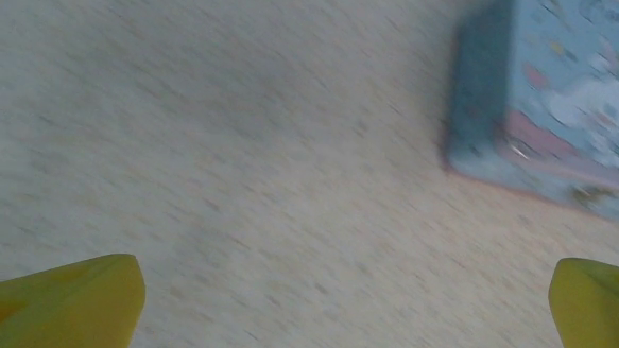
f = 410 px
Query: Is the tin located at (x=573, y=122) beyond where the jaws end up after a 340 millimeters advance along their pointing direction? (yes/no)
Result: no
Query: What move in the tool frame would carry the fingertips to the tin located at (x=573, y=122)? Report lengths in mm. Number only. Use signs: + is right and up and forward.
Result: [130, -32, 146]
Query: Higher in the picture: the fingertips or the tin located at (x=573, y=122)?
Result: the tin located at (x=573, y=122)
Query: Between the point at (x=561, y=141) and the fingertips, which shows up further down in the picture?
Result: the fingertips
